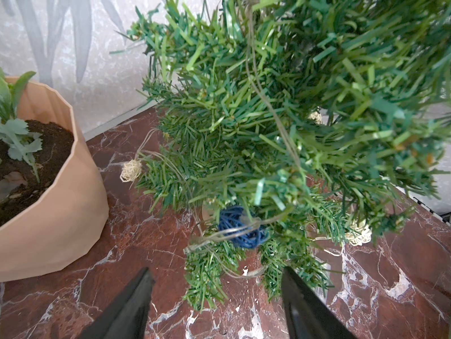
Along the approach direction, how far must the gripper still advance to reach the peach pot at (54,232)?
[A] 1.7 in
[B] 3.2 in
B

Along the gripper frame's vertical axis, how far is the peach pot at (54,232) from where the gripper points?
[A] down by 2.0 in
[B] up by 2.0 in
A

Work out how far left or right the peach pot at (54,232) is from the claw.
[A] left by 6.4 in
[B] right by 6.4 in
A

